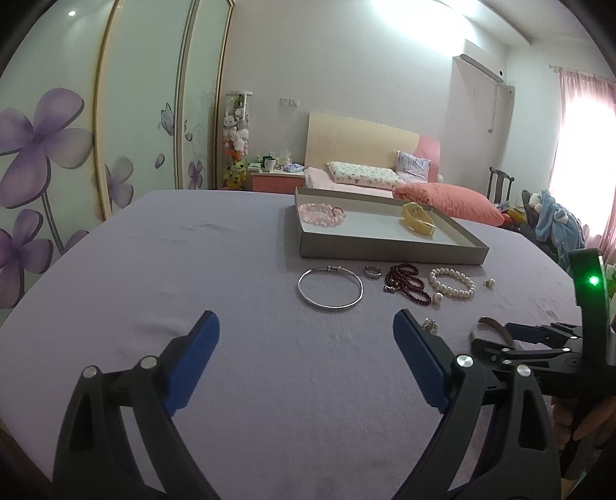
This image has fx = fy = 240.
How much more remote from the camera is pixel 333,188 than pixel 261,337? 60.8 inches.
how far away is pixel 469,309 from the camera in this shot 9.2 inches.
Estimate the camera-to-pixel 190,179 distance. 61.4 inches.
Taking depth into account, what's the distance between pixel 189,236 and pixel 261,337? 8.1 inches.
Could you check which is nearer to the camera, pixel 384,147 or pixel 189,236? Pixel 189,236.
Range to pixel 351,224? 16.2 inches.
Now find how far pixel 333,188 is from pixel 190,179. 42.7 inches.
